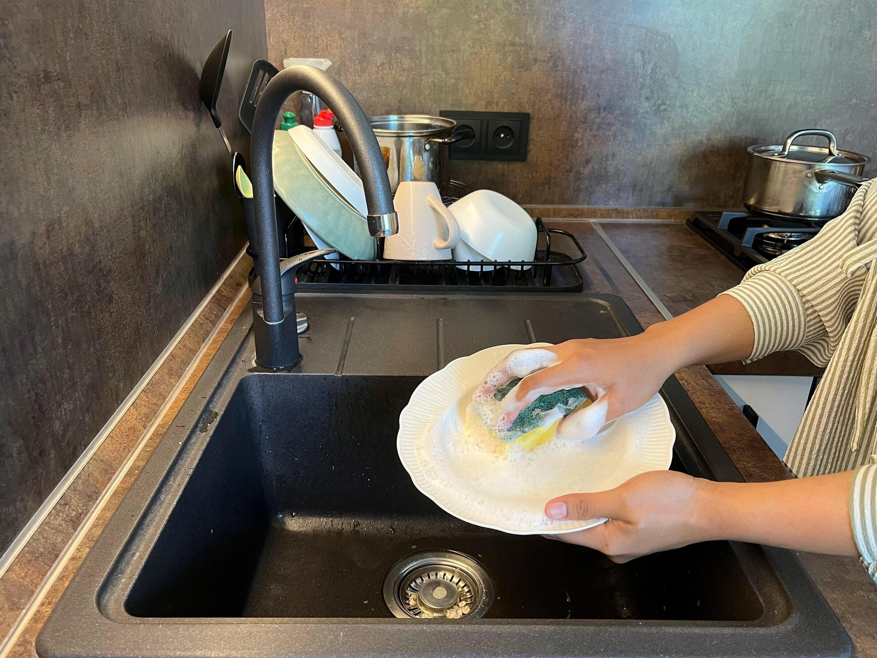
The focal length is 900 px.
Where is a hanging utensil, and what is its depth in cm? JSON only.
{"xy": [215, 82], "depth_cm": 110.7}
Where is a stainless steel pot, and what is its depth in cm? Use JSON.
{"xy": [802, 178], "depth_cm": 133.2}
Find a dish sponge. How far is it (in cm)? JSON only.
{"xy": [539, 415], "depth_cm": 87.3}
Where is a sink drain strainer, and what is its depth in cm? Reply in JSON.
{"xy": [438, 587], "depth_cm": 95.3}
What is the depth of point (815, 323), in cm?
95.3
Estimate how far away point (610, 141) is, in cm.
154.3
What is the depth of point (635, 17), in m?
1.459
